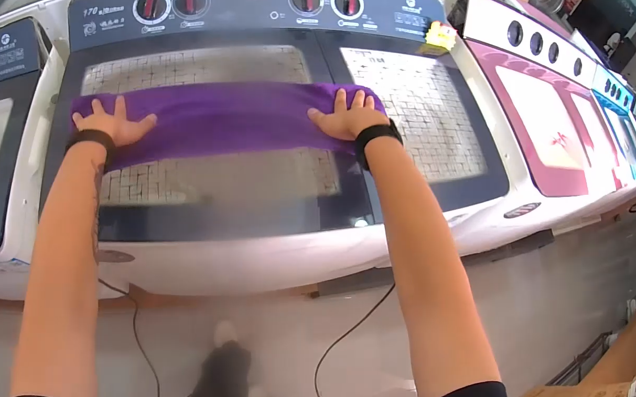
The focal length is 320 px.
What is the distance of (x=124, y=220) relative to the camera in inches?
17.89

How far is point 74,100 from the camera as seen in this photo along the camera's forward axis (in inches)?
16.25

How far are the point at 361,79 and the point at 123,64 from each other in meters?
0.449

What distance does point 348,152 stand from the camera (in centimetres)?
51.7

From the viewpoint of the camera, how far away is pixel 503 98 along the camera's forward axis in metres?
0.652

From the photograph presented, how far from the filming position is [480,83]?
686 millimetres

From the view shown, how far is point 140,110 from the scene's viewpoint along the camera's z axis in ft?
1.452

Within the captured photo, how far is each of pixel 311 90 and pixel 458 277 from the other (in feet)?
1.324

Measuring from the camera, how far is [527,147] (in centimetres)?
61.3

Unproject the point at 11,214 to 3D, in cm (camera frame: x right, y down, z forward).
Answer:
(-49.9, 1.6, 35.3)

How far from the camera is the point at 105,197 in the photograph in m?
0.385

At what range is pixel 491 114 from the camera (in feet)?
2.192

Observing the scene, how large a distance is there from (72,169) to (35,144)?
0.348 m

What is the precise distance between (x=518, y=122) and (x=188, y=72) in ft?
2.338

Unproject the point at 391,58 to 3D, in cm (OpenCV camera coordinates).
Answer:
(17.3, -29.9, 64.2)

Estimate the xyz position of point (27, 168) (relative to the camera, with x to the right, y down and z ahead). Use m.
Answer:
(-0.514, -0.068, 0.405)

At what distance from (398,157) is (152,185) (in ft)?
1.089
